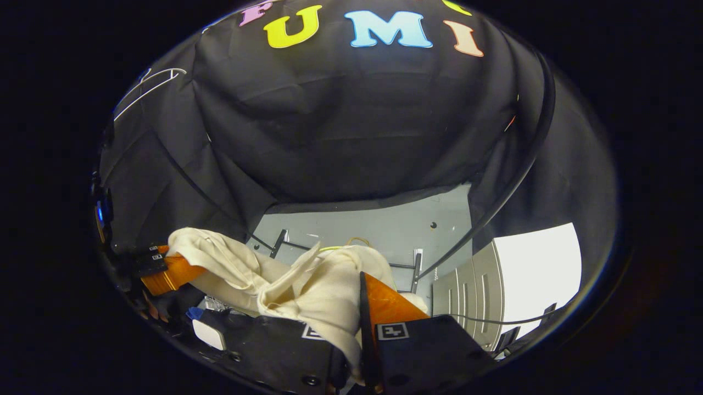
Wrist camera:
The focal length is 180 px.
closest between the surface at (379, 69) and the surface at (237, 112) ... The surface at (379, 69).
distance camera to the surface at (221, 119) ... 64.4cm.
the surface at (407, 84) camera distance ... 56.1cm.
depth reading for the surface at (294, 211) ... 121.6cm.
the surface at (361, 213) depth value ... 122.1cm.
the surface at (226, 203) camera distance ... 96.5cm.
